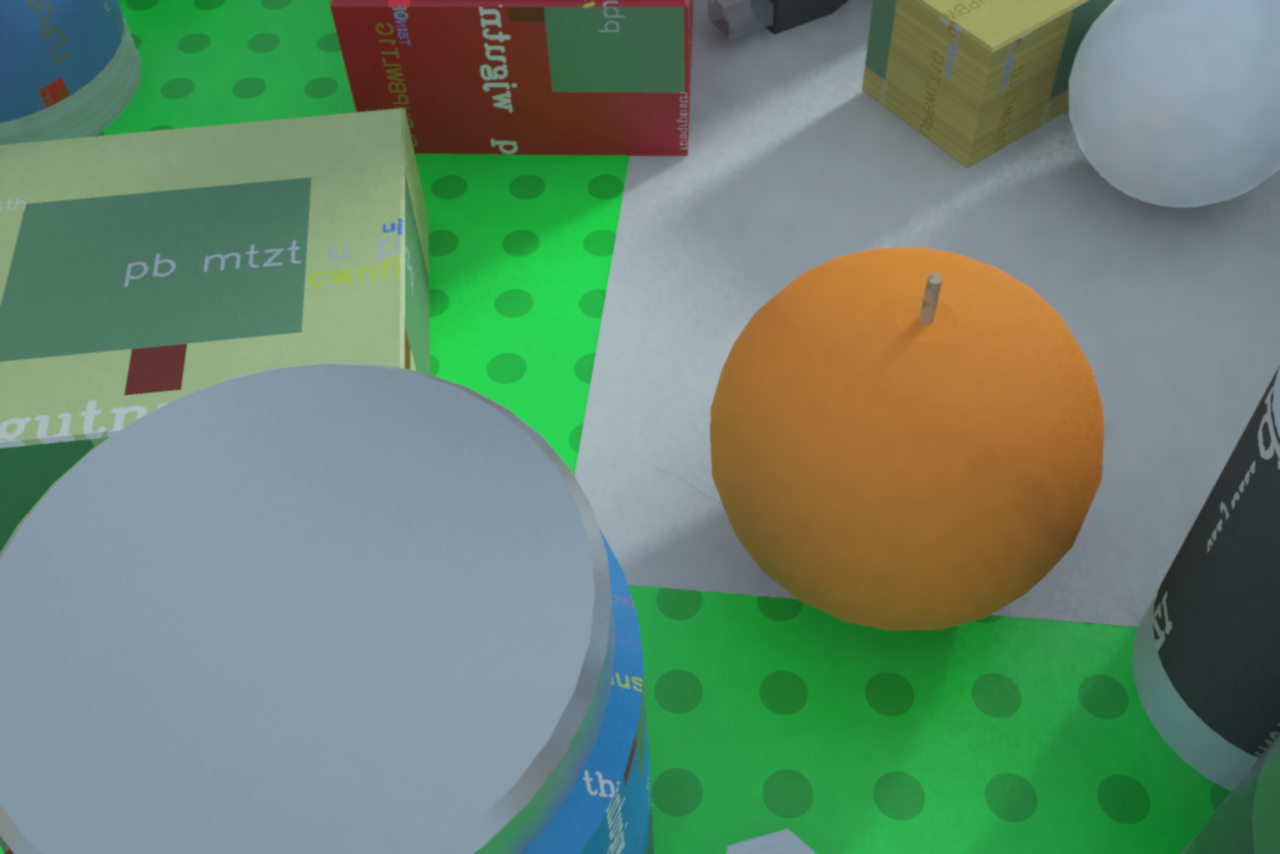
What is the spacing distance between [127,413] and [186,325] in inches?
0.94

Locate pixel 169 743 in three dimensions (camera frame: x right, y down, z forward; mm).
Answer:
(-55, 37, 158)

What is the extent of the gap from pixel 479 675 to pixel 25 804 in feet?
0.175

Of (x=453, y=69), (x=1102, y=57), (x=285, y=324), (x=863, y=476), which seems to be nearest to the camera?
(x=863, y=476)

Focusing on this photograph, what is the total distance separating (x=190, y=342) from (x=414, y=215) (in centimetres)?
6.5

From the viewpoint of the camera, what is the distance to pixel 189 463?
18.3 centimetres

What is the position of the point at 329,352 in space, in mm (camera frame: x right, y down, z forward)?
(-63, -15, 272)

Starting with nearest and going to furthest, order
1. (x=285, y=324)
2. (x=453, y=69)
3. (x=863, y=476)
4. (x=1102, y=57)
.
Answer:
1. (x=863, y=476)
2. (x=285, y=324)
3. (x=1102, y=57)
4. (x=453, y=69)

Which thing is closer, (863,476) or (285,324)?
(863,476)

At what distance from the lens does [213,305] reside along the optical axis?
0.921 ft

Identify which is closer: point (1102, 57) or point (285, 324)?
point (285, 324)

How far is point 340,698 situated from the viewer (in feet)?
0.527

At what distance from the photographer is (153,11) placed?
0.406 meters

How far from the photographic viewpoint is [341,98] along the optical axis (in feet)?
1.242

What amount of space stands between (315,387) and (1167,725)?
0.170 m

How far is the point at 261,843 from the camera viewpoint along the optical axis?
5.91 inches

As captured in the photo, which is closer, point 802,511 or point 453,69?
point 802,511

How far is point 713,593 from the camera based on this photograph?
0.278 metres

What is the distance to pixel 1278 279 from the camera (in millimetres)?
326

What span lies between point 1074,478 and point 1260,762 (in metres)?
0.056

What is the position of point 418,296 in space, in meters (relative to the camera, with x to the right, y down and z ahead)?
(-0.051, -0.030, 0.307)

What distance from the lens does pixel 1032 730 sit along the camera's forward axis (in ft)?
0.846
